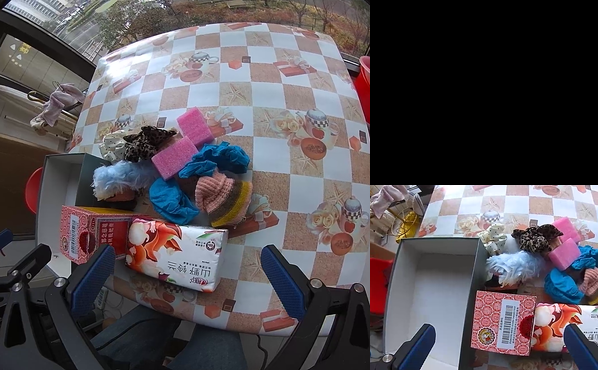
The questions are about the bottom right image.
### How far does the leopard scrunchie seen at (535, 238) lie from the point of view of this shot?
a. 26.7 centimetres
b. 232.6 centimetres
c. 55.0 centimetres
d. 113.1 centimetres
a. 26.7 centimetres

### How far does the tissue pack seen at (551, 326) lie from the point of view of this shot?
a. 23.7 centimetres
b. 88.4 centimetres
c. 45.8 centimetres
a. 23.7 centimetres

### How far does the pink knit hat seen at (594, 281) lie from the point of view of this shot?
a. 44.9 centimetres
b. 13.7 centimetres
c. 7.5 centimetres
d. 24.8 centimetres
d. 24.8 centimetres

